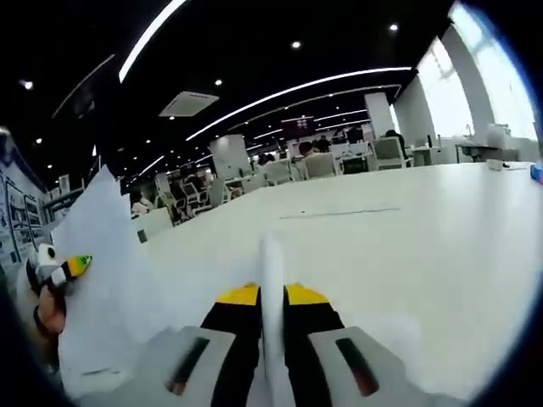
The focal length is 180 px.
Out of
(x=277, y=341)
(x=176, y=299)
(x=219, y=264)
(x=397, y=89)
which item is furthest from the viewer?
(x=397, y=89)

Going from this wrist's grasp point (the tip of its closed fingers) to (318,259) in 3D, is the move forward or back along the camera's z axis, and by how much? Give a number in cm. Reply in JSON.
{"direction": "forward", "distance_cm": 10.7}

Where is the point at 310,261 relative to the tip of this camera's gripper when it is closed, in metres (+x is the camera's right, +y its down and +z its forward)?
(0.042, 0.021, 0.105)

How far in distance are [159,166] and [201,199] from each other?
2.407 meters

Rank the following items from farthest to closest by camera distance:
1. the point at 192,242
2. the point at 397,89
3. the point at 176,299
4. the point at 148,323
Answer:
the point at 397,89, the point at 192,242, the point at 176,299, the point at 148,323

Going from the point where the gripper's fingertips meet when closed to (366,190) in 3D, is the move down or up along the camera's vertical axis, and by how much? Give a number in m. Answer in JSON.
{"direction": "up", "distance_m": 0.104}

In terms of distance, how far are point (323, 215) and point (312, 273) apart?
20.8cm

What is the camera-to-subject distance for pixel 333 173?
2259mm

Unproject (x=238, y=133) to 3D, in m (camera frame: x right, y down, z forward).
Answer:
(-1.057, -2.327, 5.365)

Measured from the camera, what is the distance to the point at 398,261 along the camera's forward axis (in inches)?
6.65

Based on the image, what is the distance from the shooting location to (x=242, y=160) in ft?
18.049

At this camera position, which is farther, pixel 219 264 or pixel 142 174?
pixel 142 174

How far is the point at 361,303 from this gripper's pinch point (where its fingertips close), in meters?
0.083

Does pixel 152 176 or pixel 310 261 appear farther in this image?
pixel 152 176

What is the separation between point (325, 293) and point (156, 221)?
6.921 feet

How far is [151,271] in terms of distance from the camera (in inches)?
11.58

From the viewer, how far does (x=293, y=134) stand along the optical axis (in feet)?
9.299

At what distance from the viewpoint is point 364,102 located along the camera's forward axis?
4584 mm

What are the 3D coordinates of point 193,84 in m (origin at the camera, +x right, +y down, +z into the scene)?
(-1.397, -2.159, 2.409)

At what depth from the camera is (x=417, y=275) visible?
5.25 inches

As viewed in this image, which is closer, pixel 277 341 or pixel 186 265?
pixel 277 341

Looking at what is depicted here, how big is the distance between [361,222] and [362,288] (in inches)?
6.91

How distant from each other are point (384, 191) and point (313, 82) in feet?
12.818

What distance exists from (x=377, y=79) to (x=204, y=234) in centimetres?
548.6

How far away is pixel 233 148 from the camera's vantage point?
5.374 m

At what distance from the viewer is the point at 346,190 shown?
1.851ft

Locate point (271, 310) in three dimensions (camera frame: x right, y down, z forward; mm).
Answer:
(0, 57, 86)
